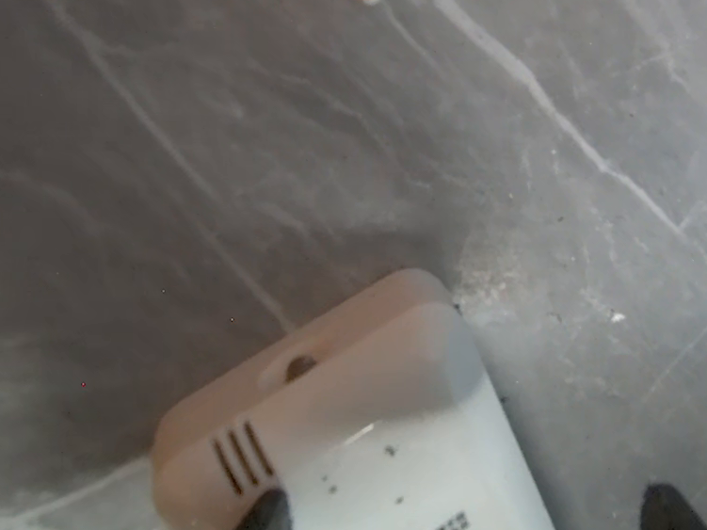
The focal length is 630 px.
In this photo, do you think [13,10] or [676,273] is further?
[676,273]

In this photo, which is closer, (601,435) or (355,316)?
(355,316)

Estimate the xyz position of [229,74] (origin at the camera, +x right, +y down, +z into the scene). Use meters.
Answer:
(-0.018, -0.026, 0.094)

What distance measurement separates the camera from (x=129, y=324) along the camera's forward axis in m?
0.107

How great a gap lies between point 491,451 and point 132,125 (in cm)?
7.5

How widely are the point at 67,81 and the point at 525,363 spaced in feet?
0.308

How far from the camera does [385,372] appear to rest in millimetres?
101

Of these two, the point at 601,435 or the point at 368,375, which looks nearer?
the point at 368,375

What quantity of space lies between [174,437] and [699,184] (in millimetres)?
108

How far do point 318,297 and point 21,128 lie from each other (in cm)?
4.8

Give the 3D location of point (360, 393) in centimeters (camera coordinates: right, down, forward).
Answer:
(0.2, 1.7, 10.1)

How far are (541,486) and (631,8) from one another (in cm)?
10.0

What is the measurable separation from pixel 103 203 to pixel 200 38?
0.086ft

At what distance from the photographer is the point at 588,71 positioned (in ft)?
0.349

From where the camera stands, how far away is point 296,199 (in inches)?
4.11

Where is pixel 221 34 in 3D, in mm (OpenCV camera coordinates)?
(-18, -31, 91)

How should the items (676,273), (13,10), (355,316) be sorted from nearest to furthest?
(13,10) < (355,316) < (676,273)

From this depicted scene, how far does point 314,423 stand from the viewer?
0.334 ft

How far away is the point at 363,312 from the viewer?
0.351 feet

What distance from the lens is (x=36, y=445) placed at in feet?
0.366

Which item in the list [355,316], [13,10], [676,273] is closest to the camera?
[13,10]

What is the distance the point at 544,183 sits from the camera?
4.50 inches

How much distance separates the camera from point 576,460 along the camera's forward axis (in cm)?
14.7
